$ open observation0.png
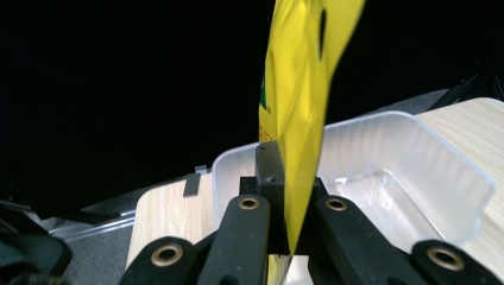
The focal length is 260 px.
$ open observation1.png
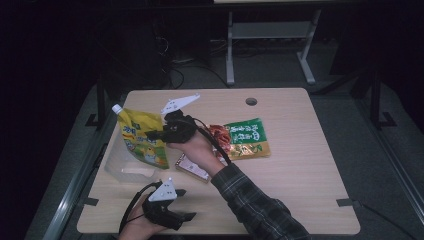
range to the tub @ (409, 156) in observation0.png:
30.4 cm
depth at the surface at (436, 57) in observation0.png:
104.5 cm
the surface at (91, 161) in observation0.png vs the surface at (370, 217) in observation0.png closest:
The surface at (370, 217) in observation0.png
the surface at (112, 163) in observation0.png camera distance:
95.4 cm
